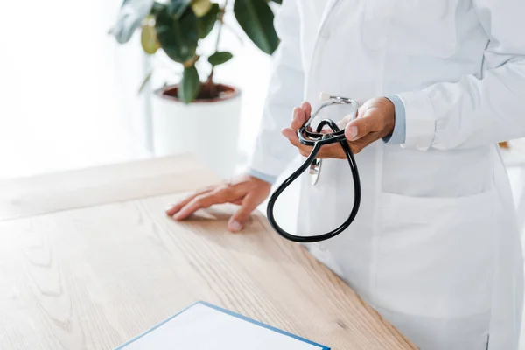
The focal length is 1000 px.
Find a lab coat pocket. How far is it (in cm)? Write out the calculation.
Position in the image: (436, 255)
Edges: (414, 315), (458, 197)
Size in pixels = √((458 − 414)² + (315 − 197)²) = 126 px
True size ≈ 20.5 cm
Depth = focal length × true size / size in pixels = 1000 × 20.5 / 126 = 162.7 cm
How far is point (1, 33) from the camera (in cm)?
356.8
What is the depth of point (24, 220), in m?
1.76
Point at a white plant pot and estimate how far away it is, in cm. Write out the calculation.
Position in the image: (199, 128)
Edges: (152, 114), (237, 141)
Size in pixels = √((237 − 152)² + (141 − 114)²) = 89 px
True size ≈ 29.8 cm
Depth = focal length × true size / size in pixels = 1000 × 29.8 / 89 = 334.8 cm
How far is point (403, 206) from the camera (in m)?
1.60
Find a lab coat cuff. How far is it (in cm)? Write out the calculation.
Position in the image: (418, 120)
Edges: (415, 92), (422, 150)
Size in pixels = √((422 − 415)² + (150 − 92)²) = 58 px
True size ≈ 8.6 cm
Depth = focal length × true size / size in pixels = 1000 × 8.6 / 58 = 148.3 cm
